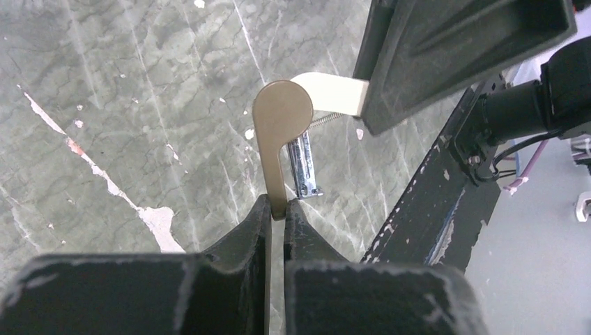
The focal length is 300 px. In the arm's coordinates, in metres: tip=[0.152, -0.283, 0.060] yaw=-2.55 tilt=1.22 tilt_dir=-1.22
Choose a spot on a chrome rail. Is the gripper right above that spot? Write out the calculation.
Chrome rail: pixel (303, 167)
Spot straight below the gripper: (239, 214)
Gap right in the picture ~ 0.003 m
Gap up in the picture ~ 0.016 m
Picture right, in the arm's axes = (cos(yaw), sin(yaw)) = (cos(-2.55), sin(-2.55)) = (-0.830, -0.558)
Picture up, in the arm's axes = (-sin(yaw), cos(yaw)) = (0.558, -0.830)
Move = gap right * picture right + gap up * picture up = 0.003 * (-0.830, -0.558) + 0.016 * (0.558, -0.830) = (0.006, -0.015) m
Goal = tip + move = (0.152, -0.283) + (0.006, -0.015) = (0.158, -0.298) m
Length of the move = sqrt(0.006**2 + (-0.015)**2) = 0.016 m
Lined up (within 0.02 m)? 0.016 < 0.02, so yes
